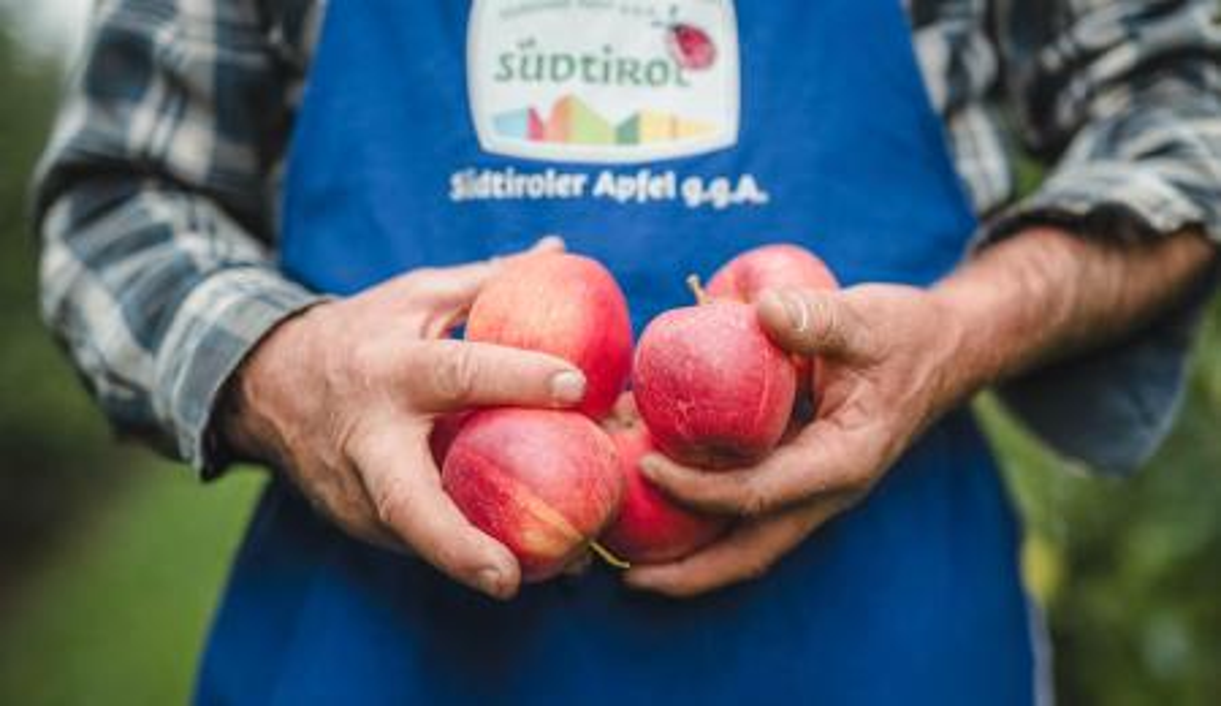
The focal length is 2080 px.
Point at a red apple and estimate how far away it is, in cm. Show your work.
Position in the image: (535, 484)
Opposite edges: (457, 438), (606, 525)
Apparent span = sqrt((606 - 457)**2 + (525 - 438)**2) = 173 px
True span ~ 7.2 cm
Distance = focal length * true span / apparent span = 2080 * 7.2 / 173 = 86.6 cm
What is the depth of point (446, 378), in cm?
87.5
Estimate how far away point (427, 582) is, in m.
0.998
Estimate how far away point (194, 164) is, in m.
1.082
